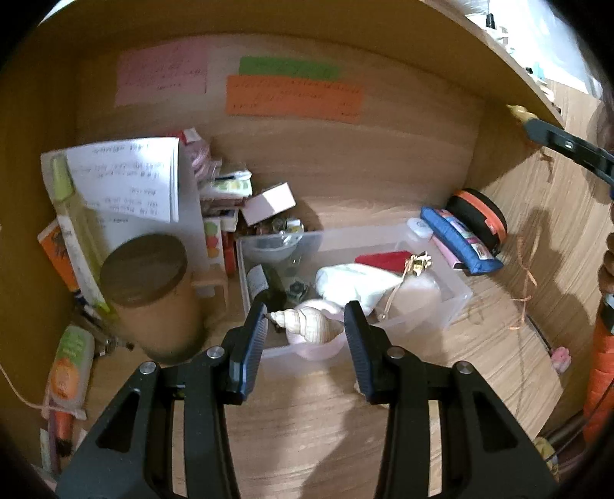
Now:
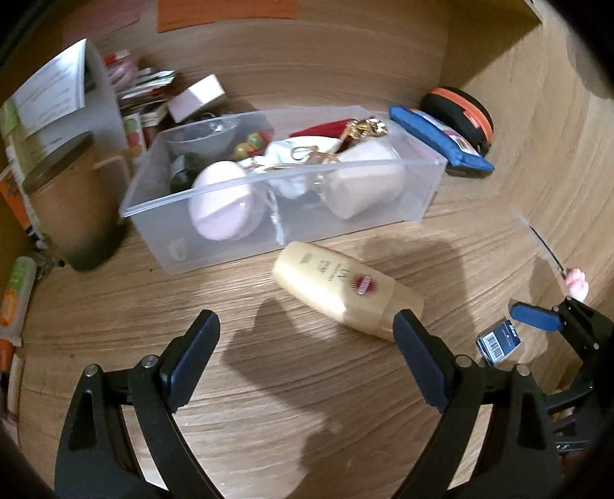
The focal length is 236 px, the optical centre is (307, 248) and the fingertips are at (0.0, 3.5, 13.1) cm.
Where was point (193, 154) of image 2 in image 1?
[267, 264]
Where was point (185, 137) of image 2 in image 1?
[260, 246]
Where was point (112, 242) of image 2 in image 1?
[196, 345]
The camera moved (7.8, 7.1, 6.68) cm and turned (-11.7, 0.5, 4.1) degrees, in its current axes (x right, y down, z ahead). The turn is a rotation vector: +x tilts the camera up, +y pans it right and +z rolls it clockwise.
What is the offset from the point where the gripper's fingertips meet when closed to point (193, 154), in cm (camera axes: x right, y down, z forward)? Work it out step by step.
In image 1: (267, 264)
Lens distortion: too large to triangulate
Depth ~ 23.4 cm
Right of the camera ~ -13.2 cm
Down from the camera ~ -10.9 cm
Offset = (right, down, depth) - fingertips = (-13.2, -10.9, 23.4) - (0.0, 3.5, 13.1) = (-13.2, -14.4, 10.3) cm
Between the fingers? no
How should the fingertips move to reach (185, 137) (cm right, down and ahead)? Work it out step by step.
In image 1: (260, 246)
Lens distortion: too large to triangulate
Depth ~ 22.9 cm
Right of the camera ~ -14.3 cm
Down from the camera ~ -13.1 cm
Offset = (right, down, depth) - fingertips = (-14.3, -13.1, 22.9) - (0.0, 3.5, 13.1) = (-14.3, -16.6, 9.8) cm
Between the fingers? no
